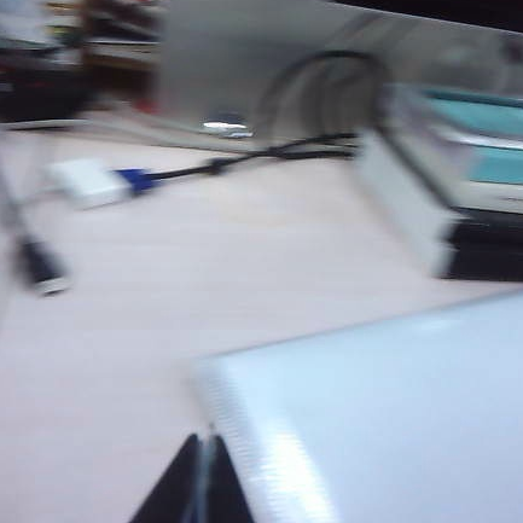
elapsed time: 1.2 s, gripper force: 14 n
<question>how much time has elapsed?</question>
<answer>1.2 s</answer>
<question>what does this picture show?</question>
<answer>a blurry shot of a light-coloured desk with cables, a stack of books or boxes and a shiny whitish flat item.</answer>
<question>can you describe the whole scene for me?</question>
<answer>it's a blurry view of a pale desk with a large, whitish flat item at the lower right and a stack of books or boxes behind it. a dark cable with a blue connector runs into a white adapter, and another dark plug sits off to the left. the dark tip of a gripper pokes in at the bottom.</answer>
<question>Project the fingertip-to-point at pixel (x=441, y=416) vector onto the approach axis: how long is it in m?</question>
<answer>0.164 m</answer>
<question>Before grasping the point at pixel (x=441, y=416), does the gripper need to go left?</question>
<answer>no</answer>
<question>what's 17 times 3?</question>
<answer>it's 51</answer>
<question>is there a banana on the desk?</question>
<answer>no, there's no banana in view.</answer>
